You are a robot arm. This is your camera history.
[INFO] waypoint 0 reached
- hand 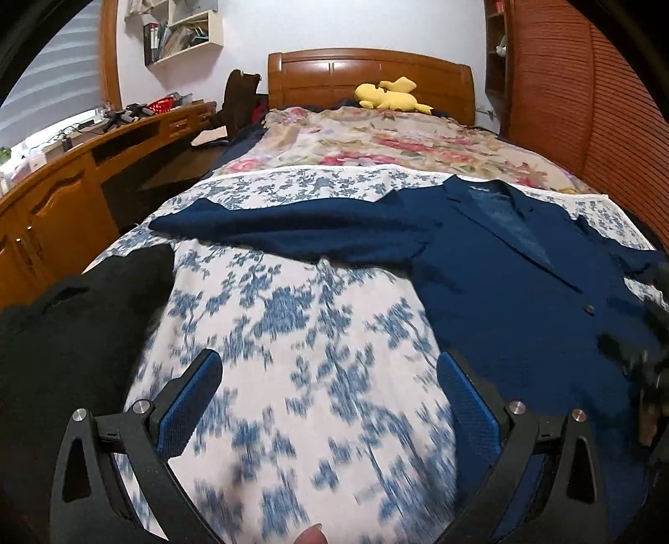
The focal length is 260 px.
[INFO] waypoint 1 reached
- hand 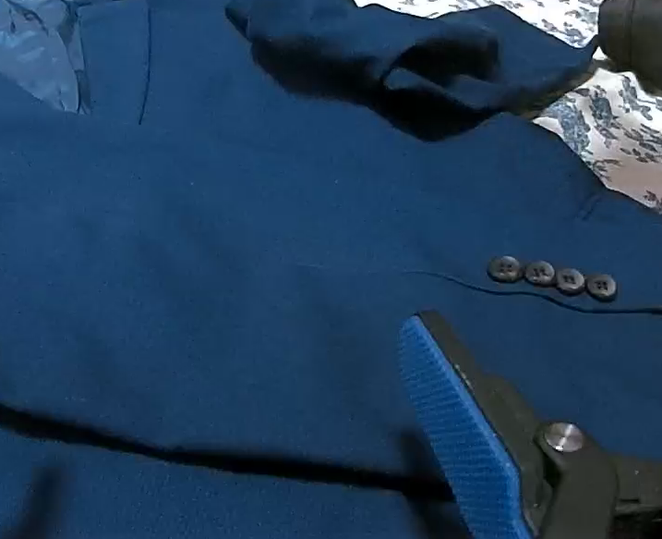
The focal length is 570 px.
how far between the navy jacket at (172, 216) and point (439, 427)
about 13.8 cm

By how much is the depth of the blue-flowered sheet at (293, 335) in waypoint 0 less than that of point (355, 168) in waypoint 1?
4.7 cm

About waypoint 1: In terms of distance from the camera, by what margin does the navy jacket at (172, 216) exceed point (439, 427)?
about 10.3 cm

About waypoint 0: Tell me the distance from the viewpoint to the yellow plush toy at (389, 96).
about 116.3 cm

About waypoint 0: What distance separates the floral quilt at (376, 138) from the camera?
about 84.5 cm

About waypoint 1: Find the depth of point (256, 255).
about 19.7 cm

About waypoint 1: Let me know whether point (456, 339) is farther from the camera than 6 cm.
yes

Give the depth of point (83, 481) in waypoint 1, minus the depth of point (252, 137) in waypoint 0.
-76.5 cm

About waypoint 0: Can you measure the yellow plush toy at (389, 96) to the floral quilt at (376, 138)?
about 63.4 cm

